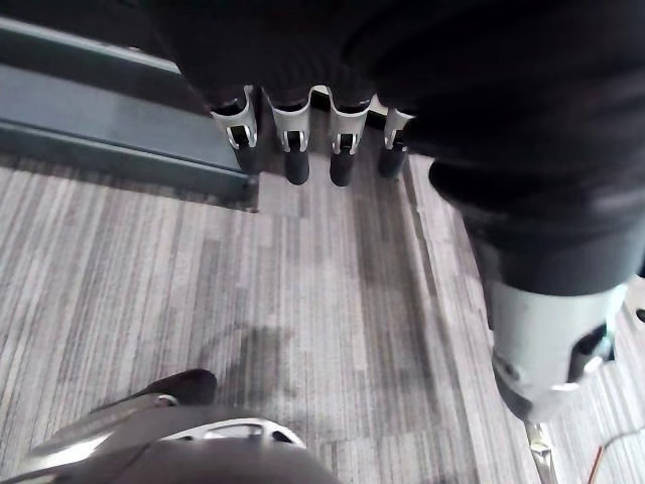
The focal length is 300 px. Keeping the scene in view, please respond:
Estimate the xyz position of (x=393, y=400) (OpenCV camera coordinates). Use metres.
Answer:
(0.131, 0.313, 0.646)

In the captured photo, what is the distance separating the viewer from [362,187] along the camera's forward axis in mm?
830

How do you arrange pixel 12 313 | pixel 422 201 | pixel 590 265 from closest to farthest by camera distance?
pixel 590 265 < pixel 12 313 < pixel 422 201

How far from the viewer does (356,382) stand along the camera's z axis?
2.061ft

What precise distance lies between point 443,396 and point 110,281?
2.356 ft

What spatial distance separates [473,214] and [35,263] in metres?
0.683

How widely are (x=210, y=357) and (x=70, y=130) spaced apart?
42.3 centimetres

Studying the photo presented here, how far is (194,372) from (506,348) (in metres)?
0.527

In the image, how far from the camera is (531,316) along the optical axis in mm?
77

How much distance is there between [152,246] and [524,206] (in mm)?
641

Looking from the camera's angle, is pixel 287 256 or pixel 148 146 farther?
pixel 287 256

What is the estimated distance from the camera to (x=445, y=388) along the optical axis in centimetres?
70.7

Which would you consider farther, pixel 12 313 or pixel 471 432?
pixel 471 432

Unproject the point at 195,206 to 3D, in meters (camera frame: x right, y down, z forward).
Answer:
(-0.281, -0.095, 0.628)

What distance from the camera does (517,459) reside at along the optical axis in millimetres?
720

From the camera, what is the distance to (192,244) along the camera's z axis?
60.3cm

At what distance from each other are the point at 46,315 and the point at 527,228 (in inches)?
26.07

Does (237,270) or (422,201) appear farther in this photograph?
(422,201)

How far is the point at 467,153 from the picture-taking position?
6.3cm

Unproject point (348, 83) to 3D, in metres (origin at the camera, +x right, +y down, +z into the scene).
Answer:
(0.004, -0.045, 0.082)

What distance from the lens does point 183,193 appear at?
2.059 feet

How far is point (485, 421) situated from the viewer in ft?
2.351

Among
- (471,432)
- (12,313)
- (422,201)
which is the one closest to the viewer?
(12,313)
